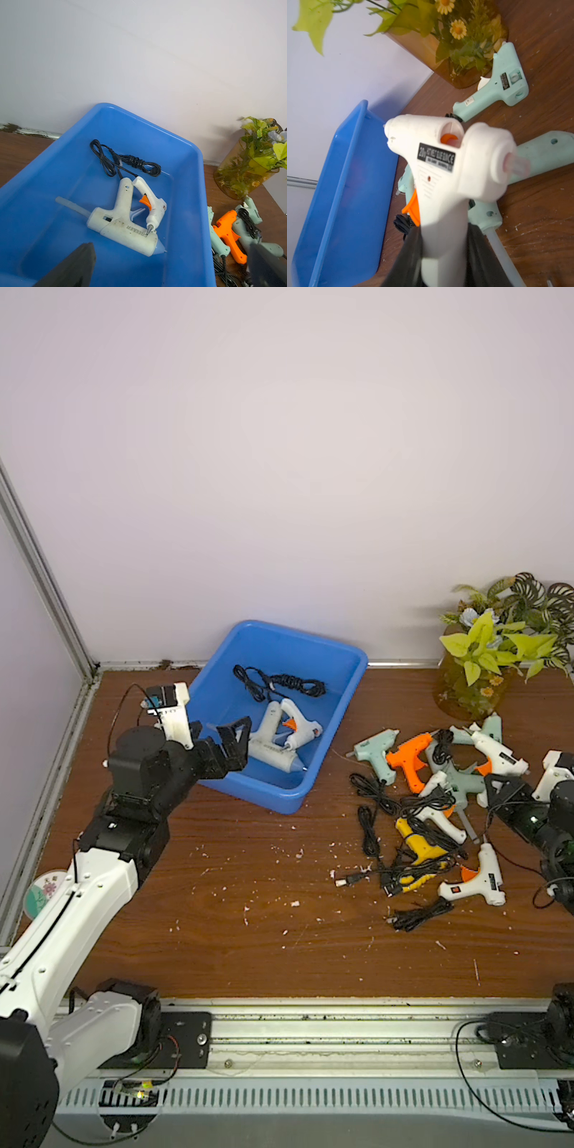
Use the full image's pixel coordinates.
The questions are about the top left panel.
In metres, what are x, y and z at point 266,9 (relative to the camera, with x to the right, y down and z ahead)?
(0.285, -0.291, 0.355)

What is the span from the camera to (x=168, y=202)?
1.414ft

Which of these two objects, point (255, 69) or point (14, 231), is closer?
point (14, 231)

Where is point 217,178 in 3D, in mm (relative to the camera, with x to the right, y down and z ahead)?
(284, 126, 567)

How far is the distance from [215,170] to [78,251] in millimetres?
635

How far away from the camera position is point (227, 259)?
0.36 m

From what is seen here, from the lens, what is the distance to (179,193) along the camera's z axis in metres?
0.41

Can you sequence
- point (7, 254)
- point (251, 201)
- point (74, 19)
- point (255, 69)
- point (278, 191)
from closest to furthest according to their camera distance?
point (7, 254) → point (74, 19) → point (255, 69) → point (251, 201) → point (278, 191)

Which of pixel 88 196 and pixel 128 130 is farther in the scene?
pixel 128 130

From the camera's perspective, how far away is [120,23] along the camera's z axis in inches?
14.26

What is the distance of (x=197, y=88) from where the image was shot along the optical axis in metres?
0.46

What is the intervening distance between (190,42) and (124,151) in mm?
324

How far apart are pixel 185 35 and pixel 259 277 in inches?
17.00

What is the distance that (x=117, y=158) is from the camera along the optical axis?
0.47m

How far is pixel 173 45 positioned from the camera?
0.39 metres

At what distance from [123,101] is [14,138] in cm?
27.2

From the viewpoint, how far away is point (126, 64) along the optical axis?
1.350 feet
